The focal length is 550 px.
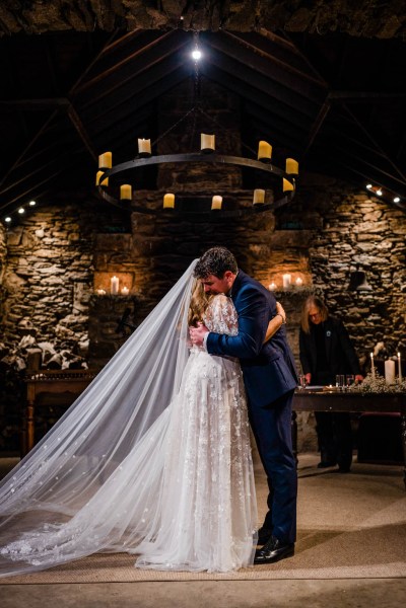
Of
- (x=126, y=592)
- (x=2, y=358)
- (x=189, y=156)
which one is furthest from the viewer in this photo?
(x=2, y=358)

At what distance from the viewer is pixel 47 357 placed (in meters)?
8.32

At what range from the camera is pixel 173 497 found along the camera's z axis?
2.76 meters

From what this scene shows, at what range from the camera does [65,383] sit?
5.60m

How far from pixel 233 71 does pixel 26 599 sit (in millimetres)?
7478

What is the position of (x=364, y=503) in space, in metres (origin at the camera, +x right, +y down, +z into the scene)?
(1.17, 1.44, 3.99)

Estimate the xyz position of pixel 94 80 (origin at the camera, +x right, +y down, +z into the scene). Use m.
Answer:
(-1.36, -2.81, 6.93)

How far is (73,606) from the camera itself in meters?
2.08

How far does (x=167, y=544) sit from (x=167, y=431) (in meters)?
0.56

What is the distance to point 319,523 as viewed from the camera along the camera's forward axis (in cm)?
344

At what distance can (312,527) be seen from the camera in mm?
3346

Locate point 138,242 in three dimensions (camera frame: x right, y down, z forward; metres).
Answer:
(-0.95, -0.91, 8.19)

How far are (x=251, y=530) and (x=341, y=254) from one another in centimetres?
710

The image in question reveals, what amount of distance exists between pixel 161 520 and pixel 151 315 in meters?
1.15

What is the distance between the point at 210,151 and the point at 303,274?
4.00 meters

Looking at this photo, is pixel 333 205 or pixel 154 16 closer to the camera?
pixel 154 16

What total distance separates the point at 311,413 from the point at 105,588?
198 inches

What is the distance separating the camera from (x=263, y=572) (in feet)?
8.21

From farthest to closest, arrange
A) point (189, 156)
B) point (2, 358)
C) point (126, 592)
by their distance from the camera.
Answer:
point (2, 358), point (189, 156), point (126, 592)

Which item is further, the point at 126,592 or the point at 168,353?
the point at 168,353

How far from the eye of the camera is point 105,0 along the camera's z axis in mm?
2670

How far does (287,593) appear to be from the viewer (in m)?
2.22

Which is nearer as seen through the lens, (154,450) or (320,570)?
(320,570)
